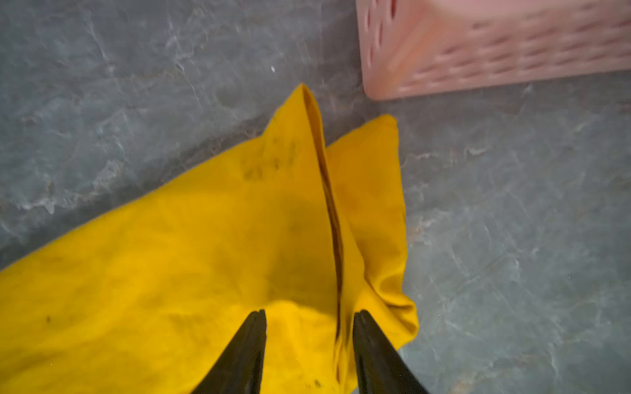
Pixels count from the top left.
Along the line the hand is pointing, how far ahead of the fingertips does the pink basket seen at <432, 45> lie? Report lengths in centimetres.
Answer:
1.8 centimetres
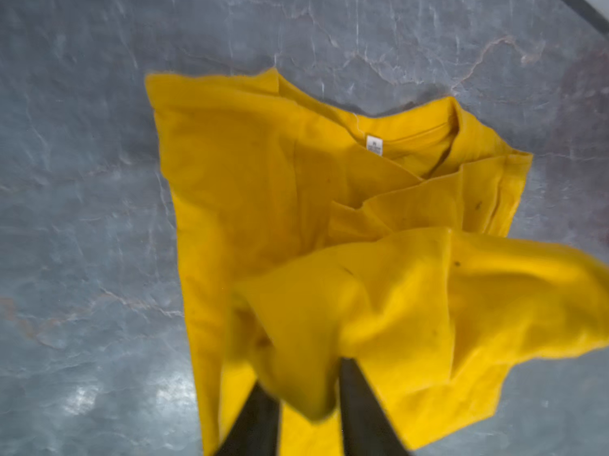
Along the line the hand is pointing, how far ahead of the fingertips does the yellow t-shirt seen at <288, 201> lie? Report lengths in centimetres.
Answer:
8.4 centimetres
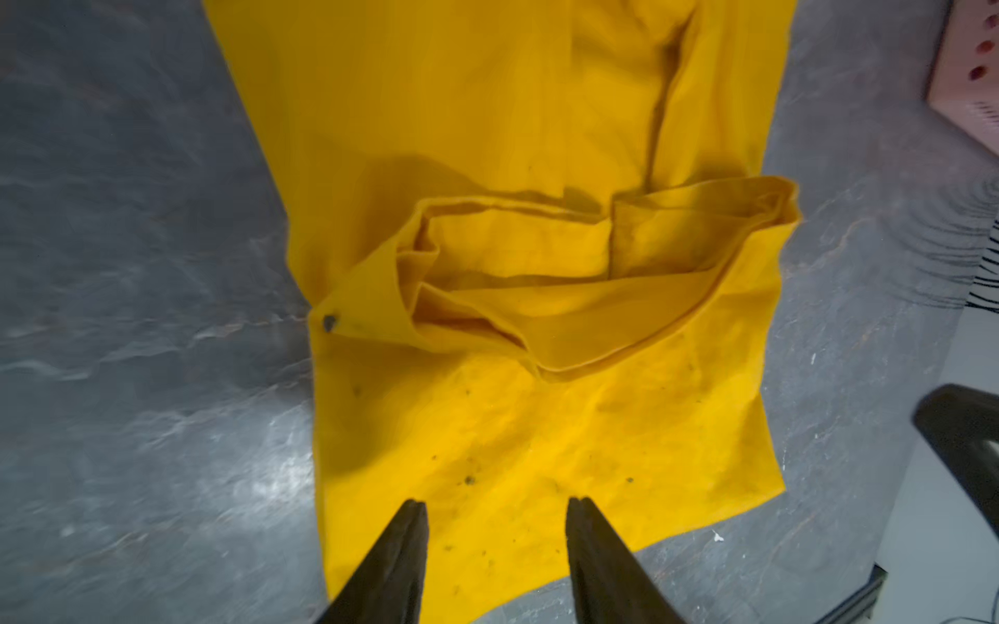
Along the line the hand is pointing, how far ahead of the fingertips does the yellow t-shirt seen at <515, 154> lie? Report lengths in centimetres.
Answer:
6.3 centimetres
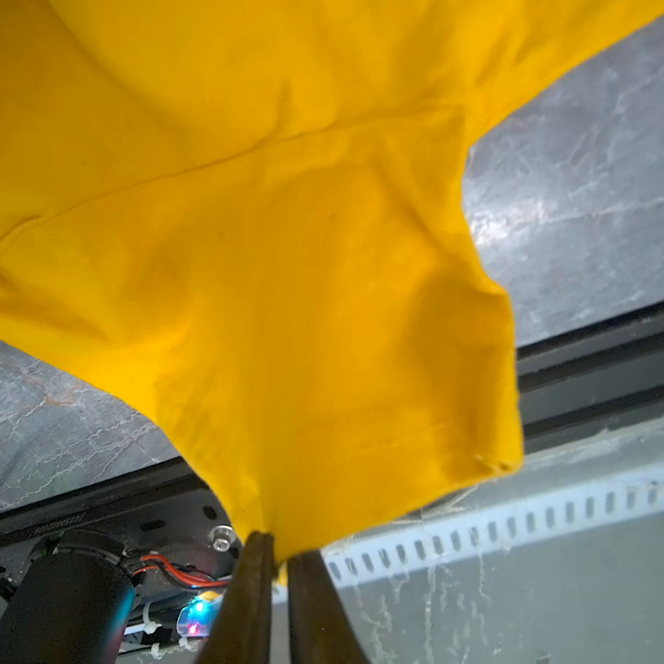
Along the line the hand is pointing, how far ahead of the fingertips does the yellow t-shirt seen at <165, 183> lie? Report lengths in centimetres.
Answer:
8.6 centimetres
